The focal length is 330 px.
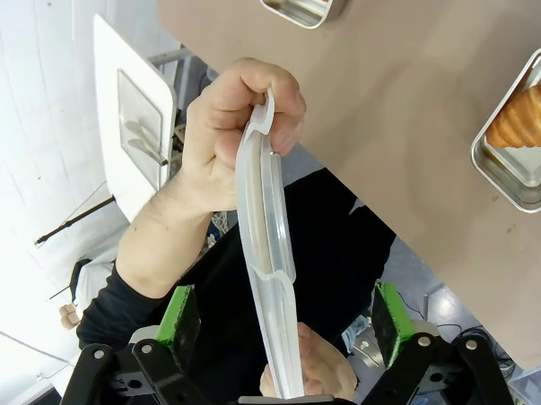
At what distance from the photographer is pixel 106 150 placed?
4.513ft

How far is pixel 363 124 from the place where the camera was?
489 millimetres

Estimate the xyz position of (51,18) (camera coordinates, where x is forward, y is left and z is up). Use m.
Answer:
(1.060, 0.996, 0.829)

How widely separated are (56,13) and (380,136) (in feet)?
4.885

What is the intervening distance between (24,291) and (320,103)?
275.2 centimetres

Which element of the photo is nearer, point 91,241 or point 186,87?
point 186,87

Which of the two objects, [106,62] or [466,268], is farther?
[106,62]

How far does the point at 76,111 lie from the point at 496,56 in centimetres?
187.3

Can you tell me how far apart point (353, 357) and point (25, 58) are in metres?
3.174

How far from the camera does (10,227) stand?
1.623 meters

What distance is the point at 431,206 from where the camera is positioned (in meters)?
0.474

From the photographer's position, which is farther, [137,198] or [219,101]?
[137,198]

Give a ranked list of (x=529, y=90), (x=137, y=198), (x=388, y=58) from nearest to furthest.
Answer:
(x=529, y=90)
(x=388, y=58)
(x=137, y=198)

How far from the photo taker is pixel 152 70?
818 millimetres

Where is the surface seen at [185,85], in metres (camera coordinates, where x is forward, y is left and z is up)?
(2.058, 0.578, 0.790)

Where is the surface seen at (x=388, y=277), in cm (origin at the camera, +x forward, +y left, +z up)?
(182.0, -70.4, -44.8)

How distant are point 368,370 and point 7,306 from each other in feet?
10.450

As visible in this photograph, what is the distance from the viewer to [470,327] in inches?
60.86

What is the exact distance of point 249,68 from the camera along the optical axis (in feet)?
0.625

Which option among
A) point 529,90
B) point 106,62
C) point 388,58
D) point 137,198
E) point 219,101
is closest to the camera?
point 219,101

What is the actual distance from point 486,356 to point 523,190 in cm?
37.4

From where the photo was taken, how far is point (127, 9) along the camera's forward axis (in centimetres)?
134.5

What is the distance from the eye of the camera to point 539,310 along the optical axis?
15.50 inches
